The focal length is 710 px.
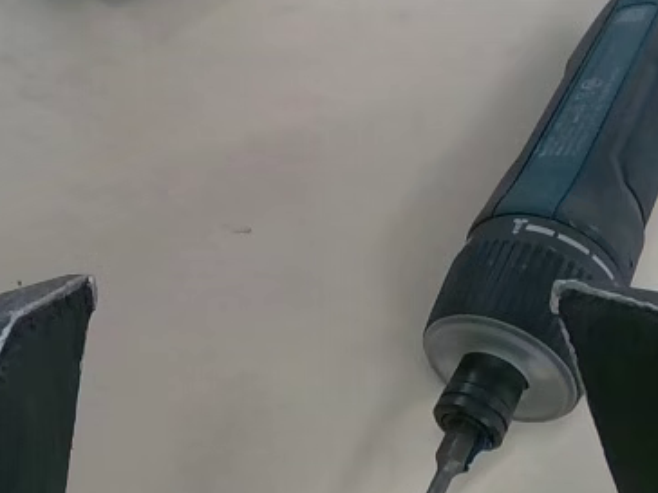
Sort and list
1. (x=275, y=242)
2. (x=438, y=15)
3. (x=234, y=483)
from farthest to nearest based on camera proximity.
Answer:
1. (x=438, y=15)
2. (x=275, y=242)
3. (x=234, y=483)

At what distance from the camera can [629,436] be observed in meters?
0.09

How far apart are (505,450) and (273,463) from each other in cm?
5.4

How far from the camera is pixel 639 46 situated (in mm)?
215

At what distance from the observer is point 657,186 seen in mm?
193

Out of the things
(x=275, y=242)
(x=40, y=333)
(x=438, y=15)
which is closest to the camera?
(x=40, y=333)

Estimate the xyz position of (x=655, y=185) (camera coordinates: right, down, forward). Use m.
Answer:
(0.086, -0.016, 0.192)

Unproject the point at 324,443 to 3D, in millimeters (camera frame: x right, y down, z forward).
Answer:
(-1, 42, 152)

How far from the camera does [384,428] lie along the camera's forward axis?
157mm

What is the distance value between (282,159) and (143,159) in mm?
37

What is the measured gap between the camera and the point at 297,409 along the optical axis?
15.6 centimetres

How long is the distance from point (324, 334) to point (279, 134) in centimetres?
5.9

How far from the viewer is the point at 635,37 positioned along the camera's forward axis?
0.22 metres

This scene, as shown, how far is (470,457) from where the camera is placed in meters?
0.15

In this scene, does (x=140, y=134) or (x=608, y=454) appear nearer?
(x=608, y=454)

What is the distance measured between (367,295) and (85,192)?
0.240 feet

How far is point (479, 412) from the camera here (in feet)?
0.49

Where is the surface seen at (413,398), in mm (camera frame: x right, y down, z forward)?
(19, 35, 165)

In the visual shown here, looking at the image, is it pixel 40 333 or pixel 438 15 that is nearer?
pixel 40 333

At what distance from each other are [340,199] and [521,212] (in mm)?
46

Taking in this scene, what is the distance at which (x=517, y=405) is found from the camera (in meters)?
0.16

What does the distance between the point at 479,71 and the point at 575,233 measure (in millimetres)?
86

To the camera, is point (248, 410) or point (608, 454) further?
point (248, 410)
